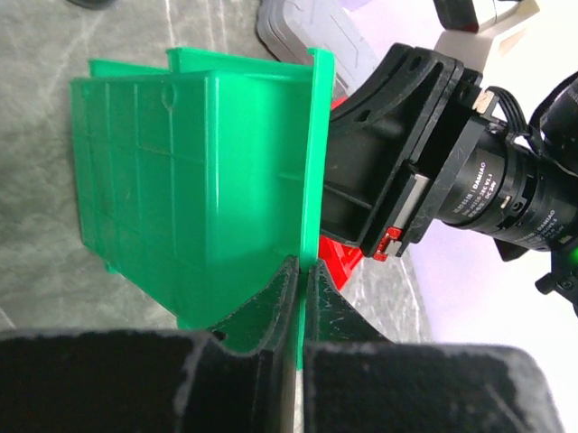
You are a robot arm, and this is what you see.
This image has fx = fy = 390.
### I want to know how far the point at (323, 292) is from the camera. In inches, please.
4.1 in

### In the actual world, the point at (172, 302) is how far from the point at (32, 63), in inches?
7.1 in

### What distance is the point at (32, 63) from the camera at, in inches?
9.8 in

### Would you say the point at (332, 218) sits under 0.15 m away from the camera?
no

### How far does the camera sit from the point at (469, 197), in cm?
19.0 cm

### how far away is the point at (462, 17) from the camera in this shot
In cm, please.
18.2 cm

